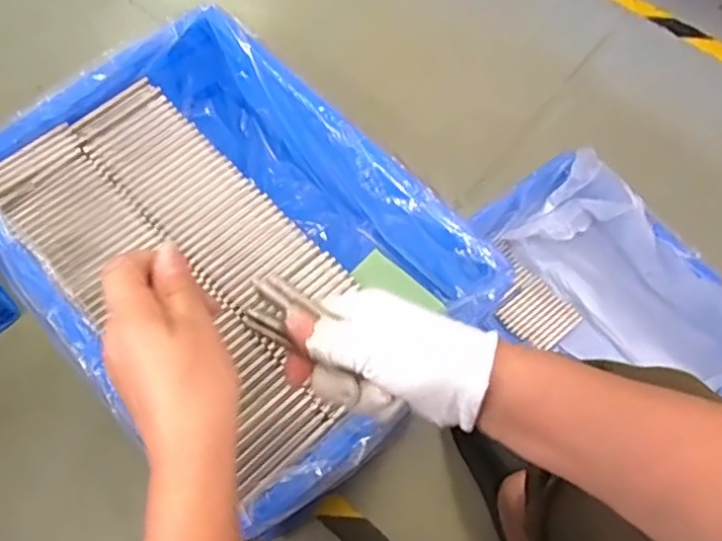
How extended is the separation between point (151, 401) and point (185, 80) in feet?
1.457

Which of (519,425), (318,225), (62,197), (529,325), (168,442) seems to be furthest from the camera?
(529,325)

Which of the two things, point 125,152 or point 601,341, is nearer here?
point 125,152

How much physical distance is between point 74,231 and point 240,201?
0.145m

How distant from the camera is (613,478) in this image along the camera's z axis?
36.3 cm

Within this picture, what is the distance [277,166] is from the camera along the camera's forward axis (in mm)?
660

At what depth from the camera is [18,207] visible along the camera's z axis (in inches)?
20.32

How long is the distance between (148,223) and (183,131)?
0.100m

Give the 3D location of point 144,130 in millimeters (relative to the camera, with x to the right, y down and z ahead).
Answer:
(-203, -131, 574)

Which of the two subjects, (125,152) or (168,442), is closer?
(168,442)

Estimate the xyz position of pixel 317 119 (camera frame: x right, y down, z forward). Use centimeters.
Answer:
(-4.0, -13.7, 56.6)

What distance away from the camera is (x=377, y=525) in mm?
818

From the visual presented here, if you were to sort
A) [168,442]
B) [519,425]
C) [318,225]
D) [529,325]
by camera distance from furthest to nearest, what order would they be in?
[529,325] → [318,225] → [519,425] → [168,442]

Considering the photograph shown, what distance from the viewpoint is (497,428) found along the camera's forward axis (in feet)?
1.223

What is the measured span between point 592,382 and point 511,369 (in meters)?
0.045

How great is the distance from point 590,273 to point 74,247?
2.358ft

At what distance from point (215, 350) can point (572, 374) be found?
0.638 feet

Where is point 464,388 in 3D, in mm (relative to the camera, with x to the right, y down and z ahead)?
(56, 64, 348)

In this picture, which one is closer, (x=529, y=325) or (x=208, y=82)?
(x=208, y=82)

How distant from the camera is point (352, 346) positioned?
1.183ft

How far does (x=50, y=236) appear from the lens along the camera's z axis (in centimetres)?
51.1

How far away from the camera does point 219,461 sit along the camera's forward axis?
313 millimetres

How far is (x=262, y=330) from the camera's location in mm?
372
